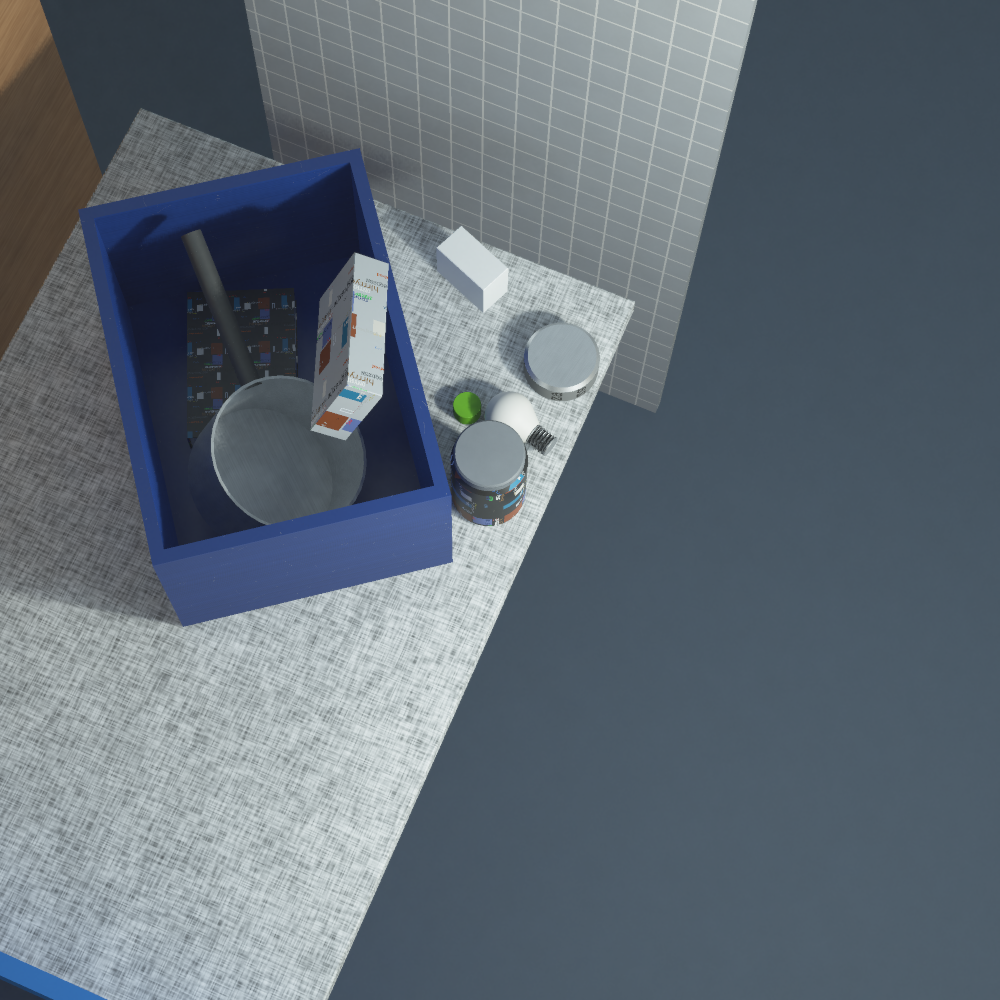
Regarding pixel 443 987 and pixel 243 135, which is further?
pixel 243 135

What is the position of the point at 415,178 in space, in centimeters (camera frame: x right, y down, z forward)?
(-12.1, -46.1, 284.9)

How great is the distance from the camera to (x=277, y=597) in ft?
7.001

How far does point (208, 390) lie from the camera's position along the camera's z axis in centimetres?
219.9

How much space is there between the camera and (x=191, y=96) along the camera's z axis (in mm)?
3444

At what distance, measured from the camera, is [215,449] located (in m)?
2.134

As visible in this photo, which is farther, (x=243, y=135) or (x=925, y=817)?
(x=243, y=135)

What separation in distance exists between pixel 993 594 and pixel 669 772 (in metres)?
0.599

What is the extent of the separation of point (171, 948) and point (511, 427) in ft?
2.105

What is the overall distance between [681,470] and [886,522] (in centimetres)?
34.0

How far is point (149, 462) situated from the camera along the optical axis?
6.661ft

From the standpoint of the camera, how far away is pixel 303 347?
7.395 ft

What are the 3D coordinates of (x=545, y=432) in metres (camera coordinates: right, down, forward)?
(0.050, -0.074, 2.187)

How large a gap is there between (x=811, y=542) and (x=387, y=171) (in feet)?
3.003

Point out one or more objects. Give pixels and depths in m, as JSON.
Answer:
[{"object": "can", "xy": [561, 361], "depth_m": 2.218}, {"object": "box", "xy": [350, 347], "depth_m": 1.971}]

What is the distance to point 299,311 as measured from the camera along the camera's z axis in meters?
2.269

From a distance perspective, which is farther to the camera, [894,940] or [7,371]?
[894,940]

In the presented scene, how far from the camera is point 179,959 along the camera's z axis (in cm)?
203.0
